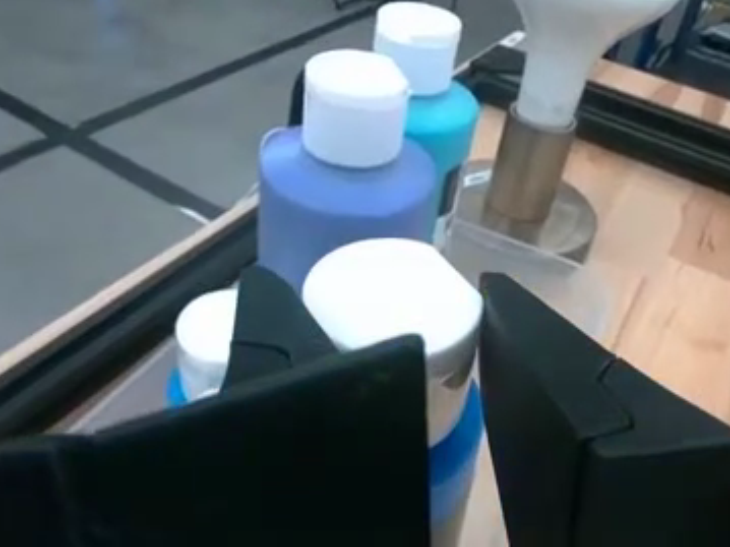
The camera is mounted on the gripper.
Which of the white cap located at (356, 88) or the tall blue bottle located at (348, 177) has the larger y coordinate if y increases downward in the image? The tall blue bottle.
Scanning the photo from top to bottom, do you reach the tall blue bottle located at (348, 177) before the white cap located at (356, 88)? No.
